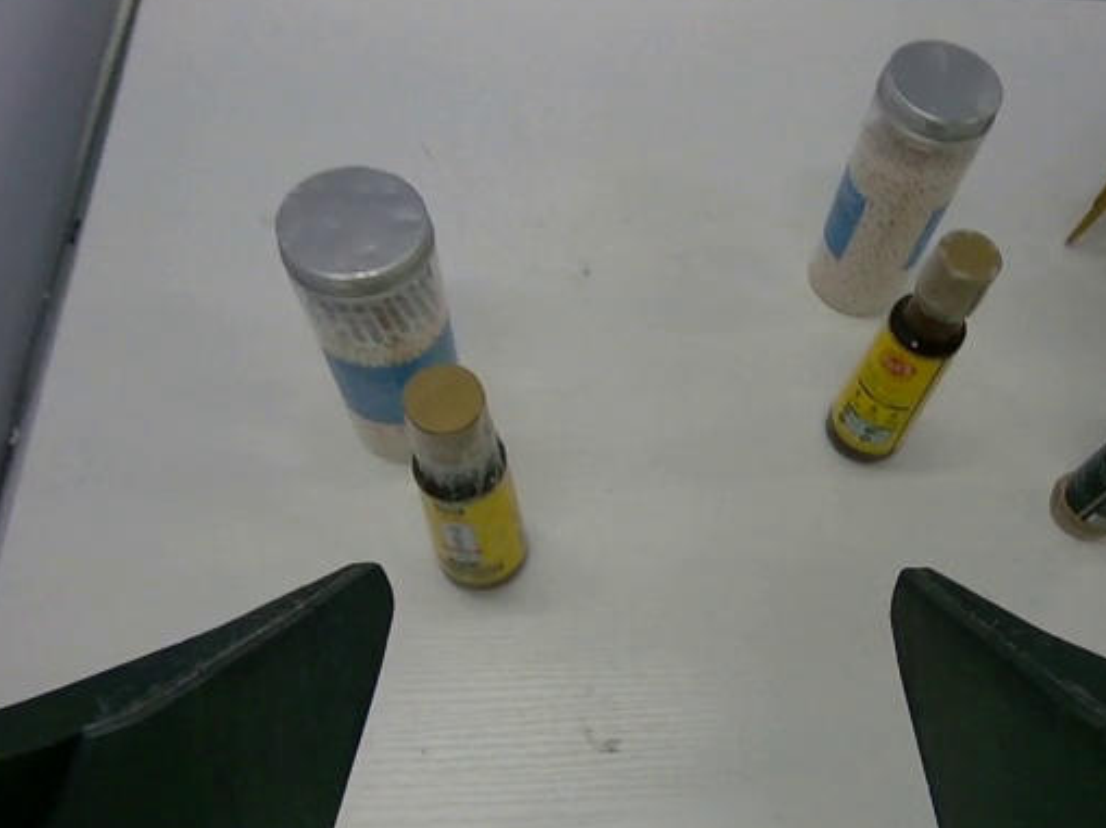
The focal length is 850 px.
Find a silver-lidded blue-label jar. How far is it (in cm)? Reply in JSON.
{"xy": [357, 237], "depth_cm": 31.7}
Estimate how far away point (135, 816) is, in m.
0.08
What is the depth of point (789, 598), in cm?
43.1
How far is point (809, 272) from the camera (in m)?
0.52
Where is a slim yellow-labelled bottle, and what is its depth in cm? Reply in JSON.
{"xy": [907, 361], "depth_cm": 38.8}
